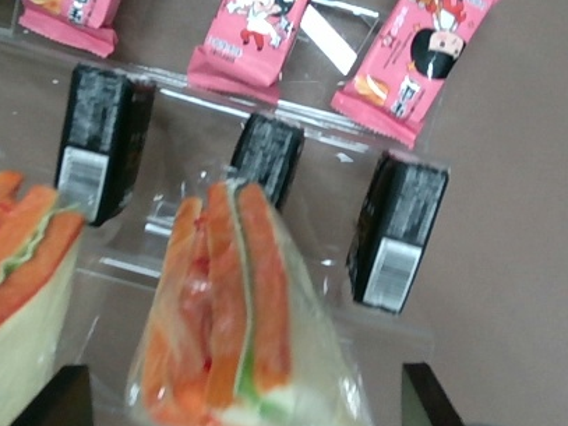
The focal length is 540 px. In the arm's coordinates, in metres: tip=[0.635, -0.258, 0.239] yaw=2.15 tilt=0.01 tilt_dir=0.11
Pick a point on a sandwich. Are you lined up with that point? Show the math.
Sandwich: pixel (246, 340)
Where the gripper would land: (251, 369)
Offset right in the image ≈ -0.001 m
Offset up in the image ≈ 0.009 m
Image right, in the arm's axes = (cos(yaw), sin(yaw)) = (cos(2.15), sin(2.15)) = (-0.547, 0.837)
Image up, in the arm's axes = (-sin(yaw), cos(yaw)) = (-0.837, -0.547)
Move = offset right * image right + offset up * image up = -0.001 * (-0.547, 0.837) + 0.009 * (-0.837, -0.547) = (-0.007, -0.006) m
Goal = tip + move = (0.635, -0.258) + (-0.007, -0.006) = (0.628, -0.264) m
Distance to move = sqrt((-0.007)^2 + (-0.006)^2) = 0.009 m
Lined up (within 0.02 m)? 0.009 < 0.02, so yes
